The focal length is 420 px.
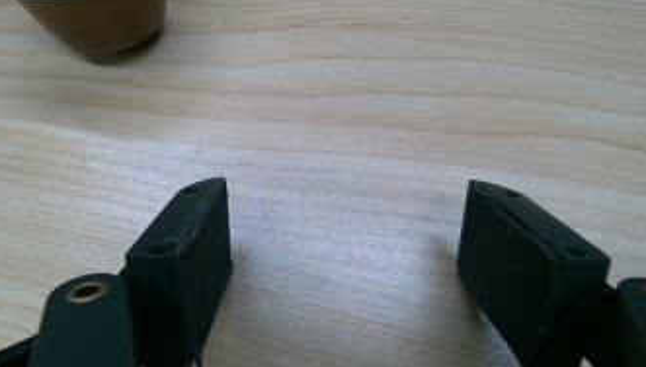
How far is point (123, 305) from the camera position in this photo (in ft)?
0.17

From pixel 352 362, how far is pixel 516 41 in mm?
123

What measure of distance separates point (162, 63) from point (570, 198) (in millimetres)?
132

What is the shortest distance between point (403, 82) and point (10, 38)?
13.6cm

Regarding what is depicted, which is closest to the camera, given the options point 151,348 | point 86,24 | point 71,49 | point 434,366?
point 151,348

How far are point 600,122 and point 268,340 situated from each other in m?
0.12

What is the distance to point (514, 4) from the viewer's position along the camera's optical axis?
16.2 centimetres

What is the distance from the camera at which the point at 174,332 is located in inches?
2.44

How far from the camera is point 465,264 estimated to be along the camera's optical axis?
0.314 feet

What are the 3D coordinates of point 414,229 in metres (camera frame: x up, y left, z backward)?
(-0.012, -0.024, -0.113)

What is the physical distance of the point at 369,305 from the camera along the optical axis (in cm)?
10.2

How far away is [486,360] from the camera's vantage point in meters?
0.10

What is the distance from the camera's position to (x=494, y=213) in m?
0.08

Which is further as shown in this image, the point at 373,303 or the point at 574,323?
the point at 373,303

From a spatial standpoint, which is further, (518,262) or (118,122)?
(118,122)

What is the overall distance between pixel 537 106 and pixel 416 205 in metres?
0.06

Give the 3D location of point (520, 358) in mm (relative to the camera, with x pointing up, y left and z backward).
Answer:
(-31, -34, -74)

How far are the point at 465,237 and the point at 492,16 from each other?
10.3cm

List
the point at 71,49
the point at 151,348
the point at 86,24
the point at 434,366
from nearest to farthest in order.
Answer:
1. the point at 151,348
2. the point at 434,366
3. the point at 86,24
4. the point at 71,49

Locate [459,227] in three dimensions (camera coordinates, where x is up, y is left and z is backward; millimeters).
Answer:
(-12, -36, -114)

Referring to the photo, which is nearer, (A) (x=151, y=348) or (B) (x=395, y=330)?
(A) (x=151, y=348)

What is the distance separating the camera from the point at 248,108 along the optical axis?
0.434 ft

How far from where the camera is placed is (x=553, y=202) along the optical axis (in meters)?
0.12
